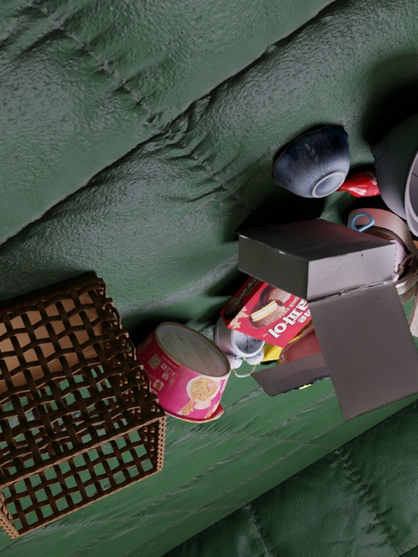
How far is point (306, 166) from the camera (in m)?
0.89
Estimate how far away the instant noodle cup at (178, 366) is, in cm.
113.1
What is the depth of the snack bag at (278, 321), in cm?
136.3
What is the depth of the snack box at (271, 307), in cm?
115.7
